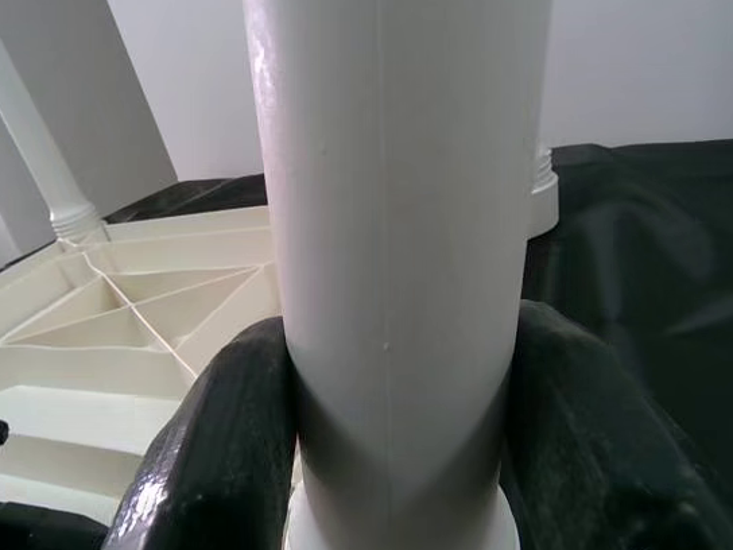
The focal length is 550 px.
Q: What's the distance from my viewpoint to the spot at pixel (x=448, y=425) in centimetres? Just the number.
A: 7.4
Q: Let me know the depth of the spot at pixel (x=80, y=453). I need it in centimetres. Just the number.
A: 24.6
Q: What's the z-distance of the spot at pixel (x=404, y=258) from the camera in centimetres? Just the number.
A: 6.6
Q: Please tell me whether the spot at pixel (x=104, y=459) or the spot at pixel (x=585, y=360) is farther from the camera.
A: spot at pixel (x=104, y=459)
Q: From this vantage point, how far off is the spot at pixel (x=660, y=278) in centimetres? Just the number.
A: 35.1
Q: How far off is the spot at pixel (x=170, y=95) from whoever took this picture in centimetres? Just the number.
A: 81.9
